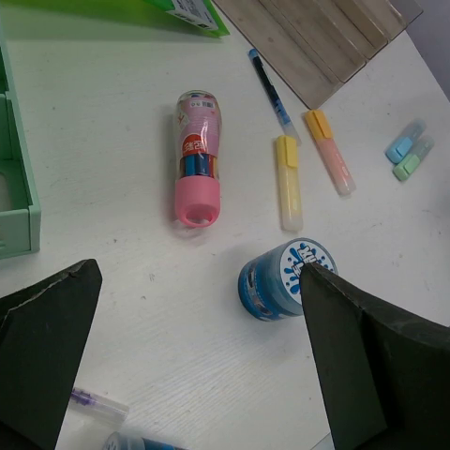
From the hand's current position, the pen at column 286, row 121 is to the right.
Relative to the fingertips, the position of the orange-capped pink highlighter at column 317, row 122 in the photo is higher.
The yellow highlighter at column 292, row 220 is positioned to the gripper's right.
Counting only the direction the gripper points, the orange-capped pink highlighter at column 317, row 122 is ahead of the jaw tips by 32 cm.
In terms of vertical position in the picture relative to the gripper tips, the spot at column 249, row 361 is further down.
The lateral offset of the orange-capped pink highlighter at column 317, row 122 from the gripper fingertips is 14 cm to the right.
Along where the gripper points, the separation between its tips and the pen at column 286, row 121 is 31 cm.
